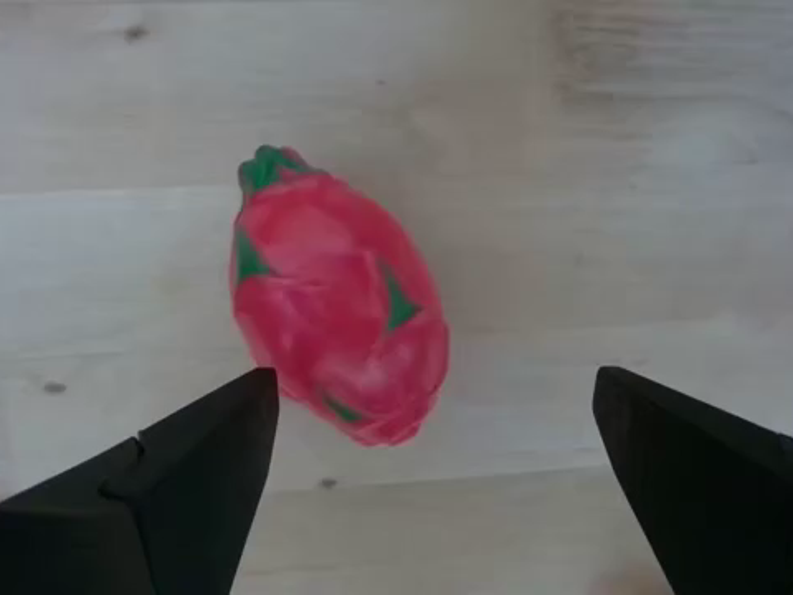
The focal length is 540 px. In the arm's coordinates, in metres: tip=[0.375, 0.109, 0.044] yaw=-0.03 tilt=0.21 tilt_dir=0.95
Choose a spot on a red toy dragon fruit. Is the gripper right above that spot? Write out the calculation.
Red toy dragon fruit: at (341, 319)
Going straight down, the gripper lands at: (435, 385)
Gap right in the picture ≈ -0.020 m
Gap up in the picture ≈ 0.015 m
Picture right, in the arm's axes = (cos(yaw), sin(yaw)) = (cos(-0.03), sin(-0.03)) = (1.000, -0.030)
Picture up, in the arm's axes = (-sin(yaw), cos(yaw)) = (0.030, 1.000)
Move = gap right × picture right + gap up × picture up = -0.020 × (1.000, -0.030) + 0.015 × (0.030, 1.000) = (-0.020, 0.016) m
Goal = tip + move = (0.375, 0.109) + (-0.020, 0.016) = (0.355, 0.125) m
Distance to move = √((-0.020)² + 0.016²) = 0.026 m
Lined up (within 0.02 m)? 0.026 ≥ 0.02, so no
